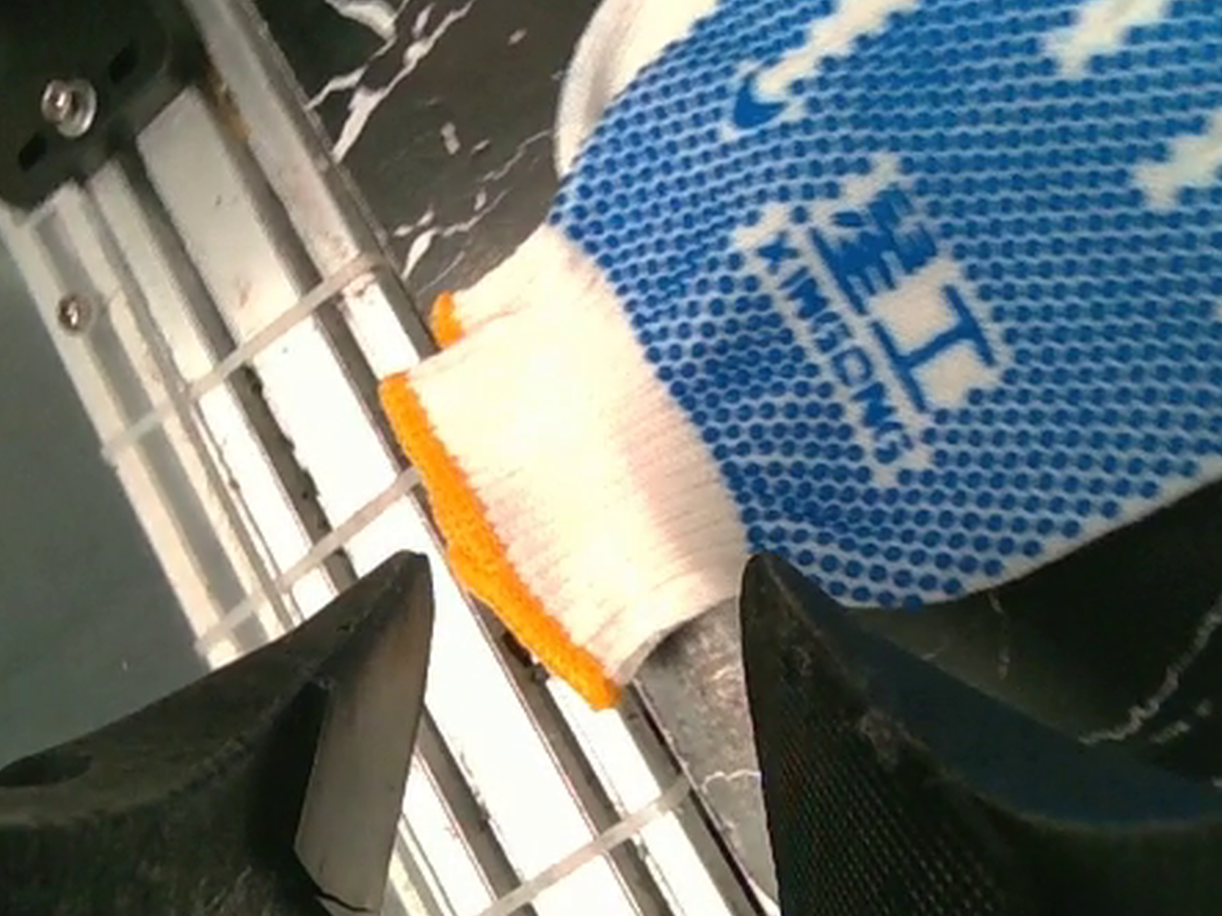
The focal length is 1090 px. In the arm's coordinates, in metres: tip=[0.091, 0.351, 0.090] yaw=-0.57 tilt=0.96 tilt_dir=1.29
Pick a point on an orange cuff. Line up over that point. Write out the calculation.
Orange cuff: pixel (475, 544)
Spot straight below the gripper: (701, 552)
Gap right in the image ≈ -0.040 m
Gap up in the image ≈ 0.001 m
Image right, in the arm's axes = (cos(yaw), sin(yaw)) = (cos(-0.57), sin(-0.57)) = (0.842, -0.540)
Image up, in the arm's axes = (-sin(yaw), cos(yaw)) = (0.540, 0.842)
Move = gap right × image right + gap up × image up = -0.040 × (0.842, -0.540) + 0.001 × (0.540, 0.842) = (-0.033, 0.022) m
Goal = tip + move = (0.091, 0.351) + (-0.033, 0.022) = (0.058, 0.373) m
Length of the move = √((-0.033)² + 0.022²) = 0.040 m
Already lined up (within 0.02 m)? 0.040 ≥ 0.02, so no
